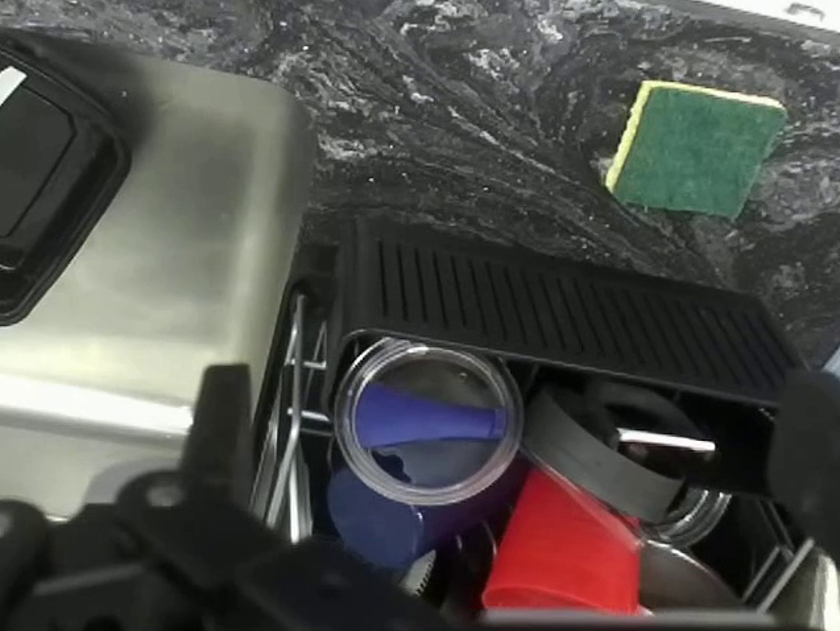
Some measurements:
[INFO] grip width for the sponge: 3 inches
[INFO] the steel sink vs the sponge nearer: the sponge
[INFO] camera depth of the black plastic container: 29 inches
